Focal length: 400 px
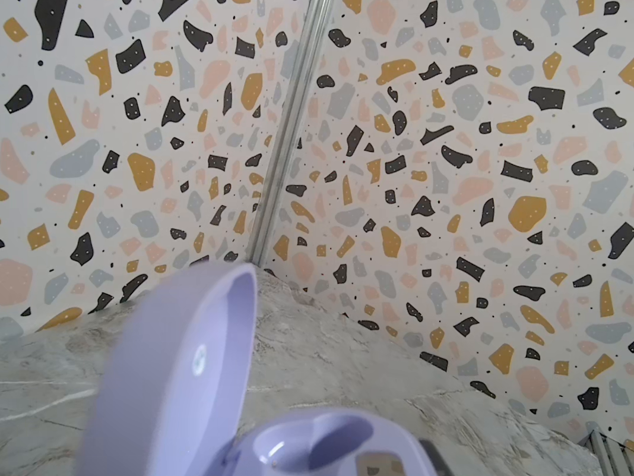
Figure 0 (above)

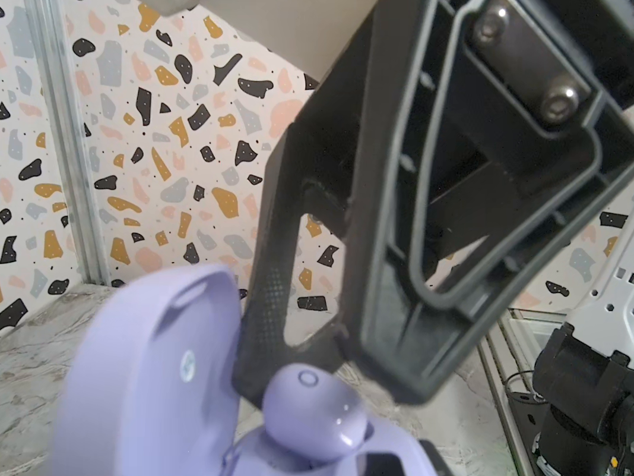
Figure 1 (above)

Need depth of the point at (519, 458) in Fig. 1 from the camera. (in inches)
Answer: 16.9 inches
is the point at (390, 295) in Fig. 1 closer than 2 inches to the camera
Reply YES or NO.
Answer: NO
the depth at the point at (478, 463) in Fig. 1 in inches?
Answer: 16.8 inches
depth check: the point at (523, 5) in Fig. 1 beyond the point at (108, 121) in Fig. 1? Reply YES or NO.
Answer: NO
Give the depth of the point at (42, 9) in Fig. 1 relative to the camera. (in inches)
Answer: 25.0 inches
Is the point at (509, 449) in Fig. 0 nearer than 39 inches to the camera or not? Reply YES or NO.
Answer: YES
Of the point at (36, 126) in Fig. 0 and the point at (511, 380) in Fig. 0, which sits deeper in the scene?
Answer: the point at (511, 380) in Fig. 0
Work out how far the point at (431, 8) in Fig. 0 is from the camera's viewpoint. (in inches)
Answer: 28.7 inches
